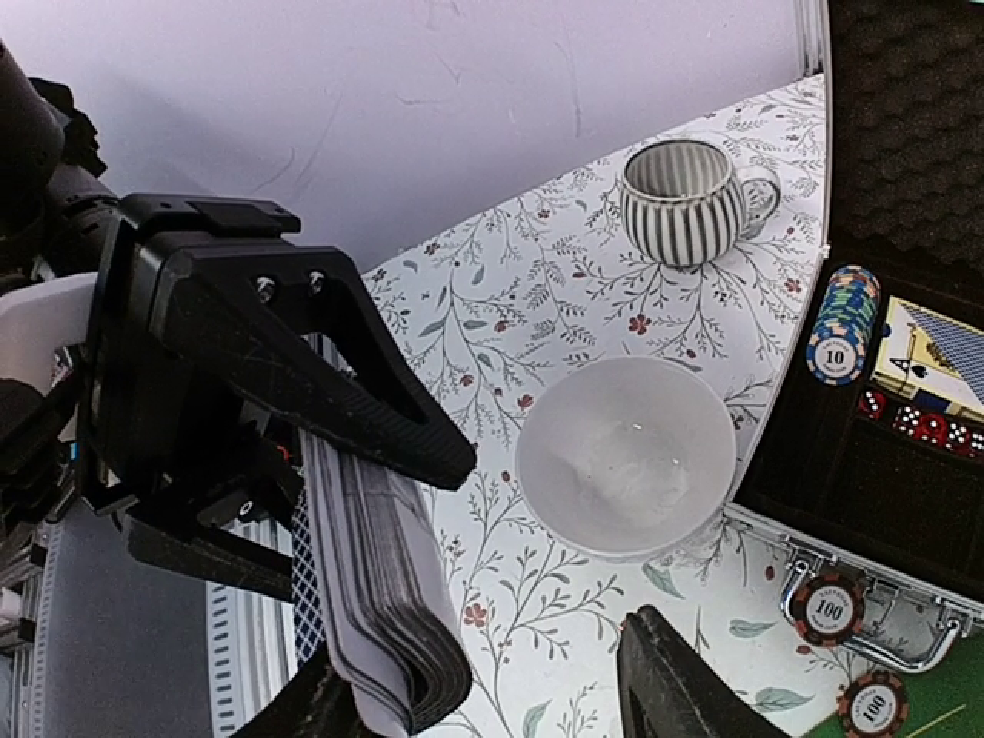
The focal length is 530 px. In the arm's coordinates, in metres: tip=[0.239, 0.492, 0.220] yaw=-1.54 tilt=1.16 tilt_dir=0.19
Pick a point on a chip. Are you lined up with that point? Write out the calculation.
Chip: at (827, 603)
Going straight down, the gripper lands at: (501, 635)
Offset right in the image ≈ 0.111 m
Offset up in the image ≈ 0.020 m
Image right, in the arm's axes = (cos(yaw), sin(yaw)) = (cos(-1.54), sin(-1.54)) = (0.031, -1.000)
Image up, in the arm's axes = (-sin(yaw), cos(yaw)) = (1.000, 0.031)
Move = offset right * image right + offset up * image up = 0.111 * (0.031, -1.000) + 0.020 * (1.000, 0.031) = (0.023, -0.110) m
Goal = tip + move = (0.239, 0.492) + (0.023, -0.110) = (0.262, 0.382) m
Distance to move = sqrt(0.023^2 + (-0.110)^2) = 0.112 m
Lined up (within 0.02 m)? 0.112 >= 0.02, so no
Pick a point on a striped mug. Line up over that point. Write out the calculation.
Striped mug: at (688, 203)
Going straight down, the gripper lands at: (501, 635)
Offset right in the image ≈ 0.100 m
Offset up in the image ≈ 0.282 m
Image right, in the arm's axes = (cos(yaw), sin(yaw)) = (cos(-1.54), sin(-1.54)) = (0.031, -1.000)
Image up, in the arm's axes = (-sin(yaw), cos(yaw)) = (1.000, 0.031)
Move = offset right * image right + offset up * image up = 0.100 * (0.031, -1.000) + 0.282 * (1.000, 0.031) = (0.285, -0.091) m
Goal = tip + move = (0.239, 0.492) + (0.285, -0.091) = (0.524, 0.401) m
Distance to move = sqrt(0.285^2 + (-0.091)^2) = 0.299 m
Lined up before moving (within 0.02 m)? 0.299 >= 0.02, so no
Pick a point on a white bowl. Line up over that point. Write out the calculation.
White bowl: at (626, 454)
Going straight down, the gripper lands at: (501, 635)
Offset right in the image ≈ 0.015 m
Offset up in the image ≈ 0.136 m
Image right, in the arm's axes = (cos(yaw), sin(yaw)) = (cos(-1.54), sin(-1.54)) = (0.031, -1.000)
Image up, in the arm's axes = (-sin(yaw), cos(yaw)) = (1.000, 0.031)
Move = offset right * image right + offset up * image up = 0.015 * (0.031, -1.000) + 0.136 * (1.000, 0.031) = (0.136, -0.011) m
Goal = tip + move = (0.239, 0.492) + (0.136, -0.011) = (0.375, 0.481) m
Distance to move = sqrt(0.136^2 + (-0.011)^2) = 0.136 m
Lined up before moving (within 0.02 m)? 0.136 >= 0.02, so no
